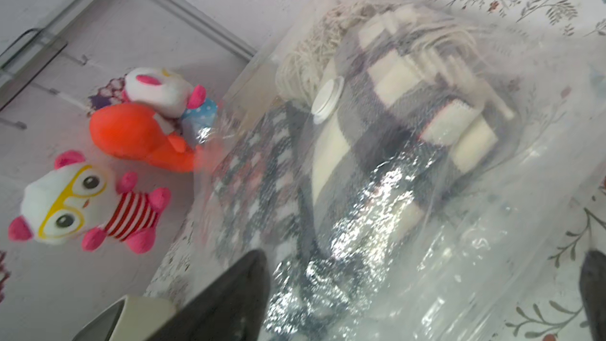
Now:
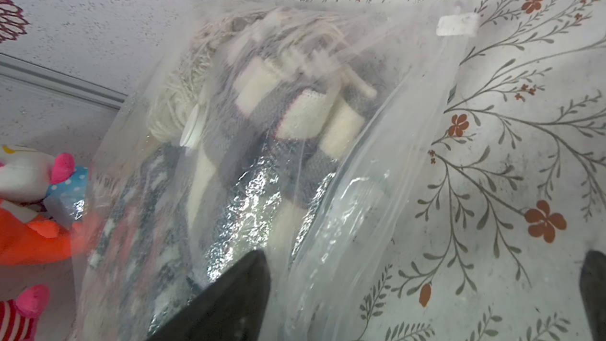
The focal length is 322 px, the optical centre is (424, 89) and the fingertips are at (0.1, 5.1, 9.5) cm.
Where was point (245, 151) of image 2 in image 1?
[386, 142]
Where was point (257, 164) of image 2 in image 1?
[397, 158]
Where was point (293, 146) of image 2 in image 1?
[437, 151]
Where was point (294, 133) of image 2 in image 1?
[441, 139]
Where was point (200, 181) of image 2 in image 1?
[333, 153]
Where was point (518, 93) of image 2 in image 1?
out of view
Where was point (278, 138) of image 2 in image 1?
[422, 139]
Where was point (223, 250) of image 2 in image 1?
[350, 227]
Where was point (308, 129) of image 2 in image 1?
[452, 138]
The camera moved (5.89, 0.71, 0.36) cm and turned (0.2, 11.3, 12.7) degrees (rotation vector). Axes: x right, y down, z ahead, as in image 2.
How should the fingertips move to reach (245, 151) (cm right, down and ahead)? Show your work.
Same point in image 1: (386, 142)
Lens distortion: small
Corrected for the turn = (386, 142) rotated by (-0.2, -11.3, -12.7) degrees = (333, 160)
Disparity in x = 333 - 245 = 88 px
Pixels from centre = 333 - 424 = -91 px
Depth = (focal length * move right - pixels from centre * move ahead) / disparity = (322 * 5.89 - (-91) * 0.36) / 88 = (1896.58 - (-32.76)) / 88 = 1929.34 / 88 = 21.9 cm
Right of the camera ≈ -12.2 cm
Down from the camera ≈ 4.0 cm
Offset = (right, down, depth) - fingertips = (-12.2, 4.0, 21.9) - (0.1, 5.1, 9.5) = (-12.3, -1.1, 12.4) cm
Between the fingers? no
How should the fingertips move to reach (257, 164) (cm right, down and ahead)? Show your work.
Same point in image 1: (397, 158)
Lens distortion: small
Corrected for the turn = (397, 158) rotated by (-0.2, -11.3, -12.7) degrees = (348, 173)
Disparity in x = 348 - 257 = 91 px
Pixels from centre = 348 - 424 = -76 px
Depth = (focal length * move right - pixels from centre * move ahead) / disparity = (322 * 5.89 - (-76) * 0.36) / 91 = (1896.58 - (-27.36)) / 91 = 1923.94 / 91 = 21.1 cm
Right of the camera ≈ -10.9 cm
Down from the camera ≈ 4.6 cm
Offset = (right, down, depth) - fingertips = (-10.9, 4.6, 21.1) - (0.1, 5.1, 9.5) = (-11.0, -0.5, 11.6) cm
Between the fingers? no
